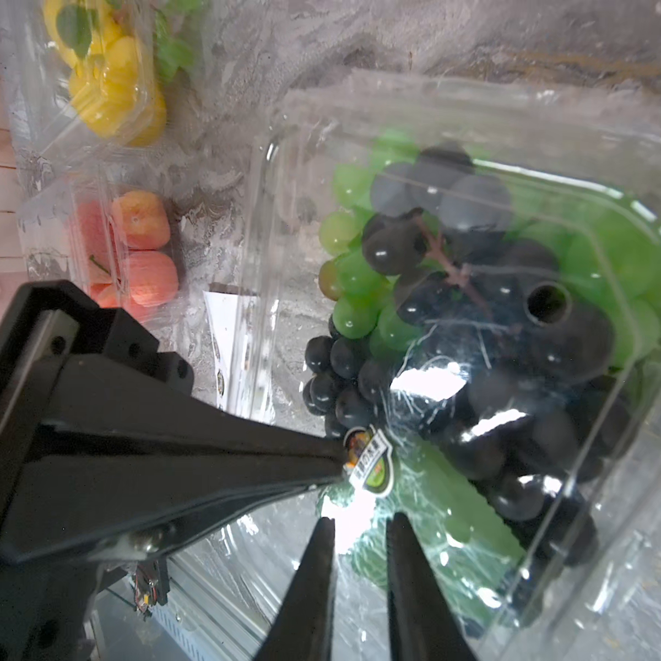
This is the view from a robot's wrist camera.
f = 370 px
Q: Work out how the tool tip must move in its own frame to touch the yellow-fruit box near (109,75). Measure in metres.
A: left: 0.176 metres / up: 0.118 metres / forward: 0.231 metres
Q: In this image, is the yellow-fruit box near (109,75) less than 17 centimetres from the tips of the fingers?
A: no
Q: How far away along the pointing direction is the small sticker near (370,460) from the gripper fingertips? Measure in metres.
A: 0.030 metres
